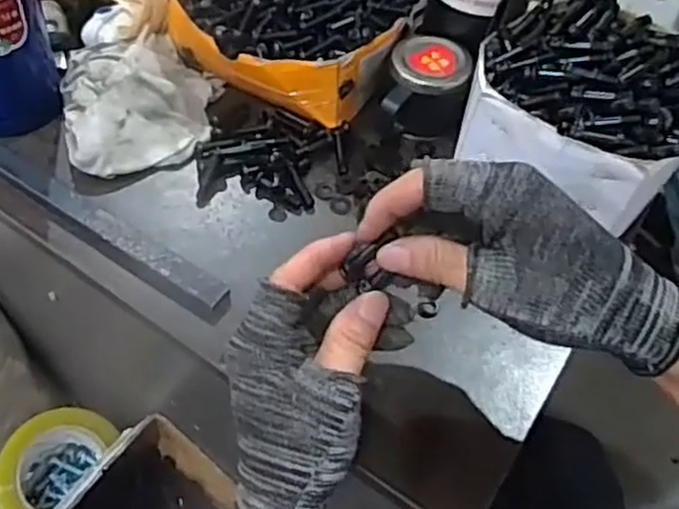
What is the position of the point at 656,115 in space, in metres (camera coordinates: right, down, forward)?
(0.203, -0.091, 0.490)

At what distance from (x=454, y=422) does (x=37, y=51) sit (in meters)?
0.395

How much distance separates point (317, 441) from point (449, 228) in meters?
0.134

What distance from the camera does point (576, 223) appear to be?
13.26 inches

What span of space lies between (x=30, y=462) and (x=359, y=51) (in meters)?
0.487

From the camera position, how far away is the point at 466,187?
13.52 inches

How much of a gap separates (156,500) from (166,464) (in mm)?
34

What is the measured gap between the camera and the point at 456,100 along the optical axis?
1.816ft

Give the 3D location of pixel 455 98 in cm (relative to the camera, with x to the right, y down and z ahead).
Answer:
(8.6, -11.9, 55.3)

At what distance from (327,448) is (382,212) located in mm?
121

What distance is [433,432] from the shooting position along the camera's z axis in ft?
1.417

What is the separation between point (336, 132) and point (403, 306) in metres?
0.201

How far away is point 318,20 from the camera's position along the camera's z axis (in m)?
0.529

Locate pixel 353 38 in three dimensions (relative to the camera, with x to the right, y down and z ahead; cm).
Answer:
(1.0, -16.1, 52.9)

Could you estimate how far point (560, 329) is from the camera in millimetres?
339

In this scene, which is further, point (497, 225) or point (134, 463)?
point (134, 463)

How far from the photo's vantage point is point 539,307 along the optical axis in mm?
338

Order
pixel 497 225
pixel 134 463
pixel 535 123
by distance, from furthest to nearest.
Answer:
1. pixel 134 463
2. pixel 535 123
3. pixel 497 225

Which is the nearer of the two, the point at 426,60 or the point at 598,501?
the point at 426,60

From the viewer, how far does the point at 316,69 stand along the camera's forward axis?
0.518m

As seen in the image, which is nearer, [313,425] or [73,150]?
[313,425]

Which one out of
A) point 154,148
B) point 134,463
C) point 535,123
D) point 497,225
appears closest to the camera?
point 497,225

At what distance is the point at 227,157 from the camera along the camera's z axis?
0.528m
